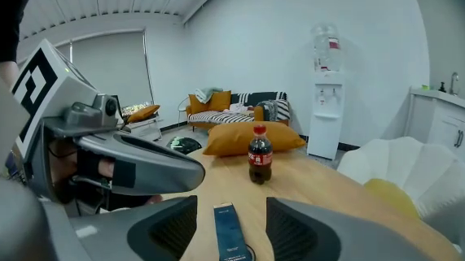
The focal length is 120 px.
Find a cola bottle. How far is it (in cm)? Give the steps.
Location: (259, 154)
Opposite edges: (247, 154), (272, 154)
Apparent size = 272 - 247 = 25 px
Physical size ~ 5.8 cm
Distance from the camera = focal length * physical size / apparent size = 120 * 5.8 / 25 = 27.8 cm
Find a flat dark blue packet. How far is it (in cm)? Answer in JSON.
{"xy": [234, 247], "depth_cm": 14.6}
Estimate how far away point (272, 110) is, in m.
1.125
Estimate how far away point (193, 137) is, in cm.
216.6
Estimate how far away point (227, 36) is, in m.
1.747
